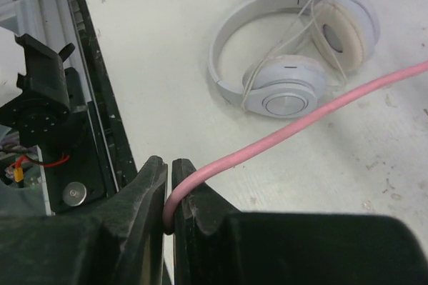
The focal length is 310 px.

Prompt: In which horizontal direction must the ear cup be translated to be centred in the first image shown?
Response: Left.

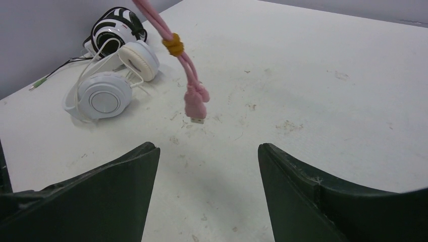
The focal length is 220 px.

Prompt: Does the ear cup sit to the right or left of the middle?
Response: Left.

